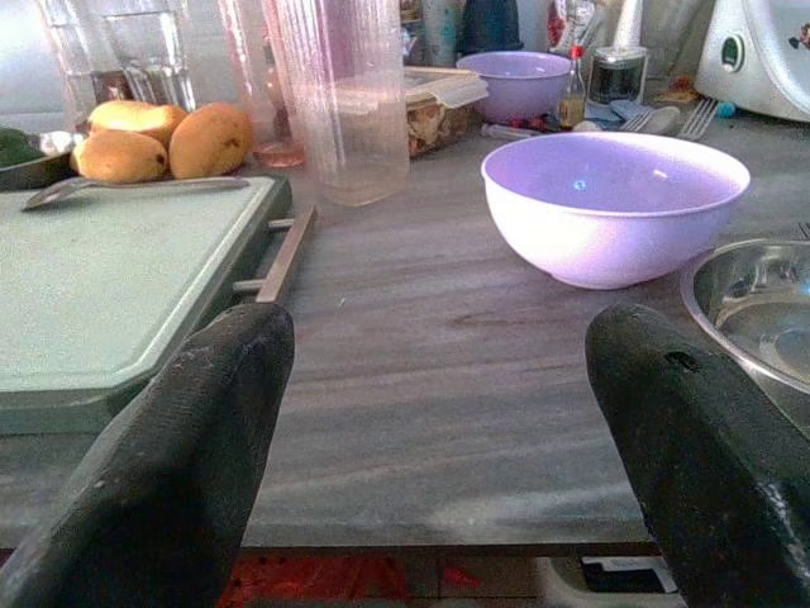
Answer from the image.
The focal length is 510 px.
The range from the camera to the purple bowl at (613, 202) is 12.6 in.
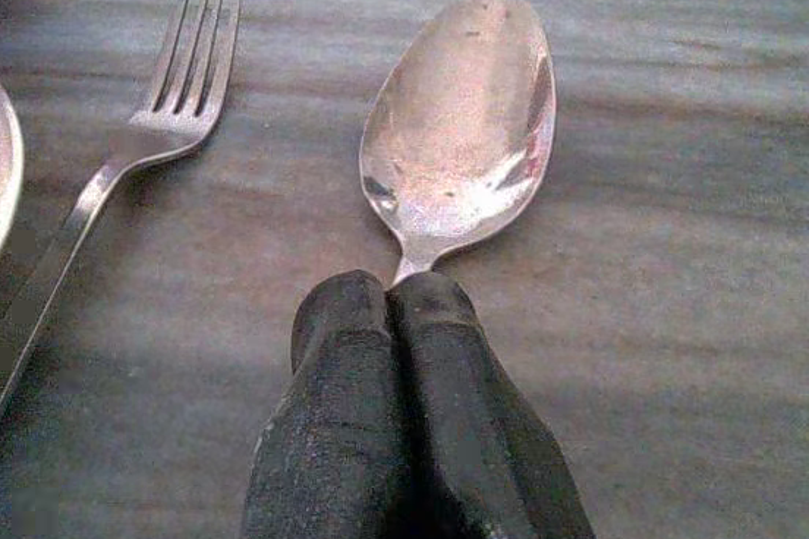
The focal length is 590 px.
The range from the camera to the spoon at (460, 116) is 5.2 in.
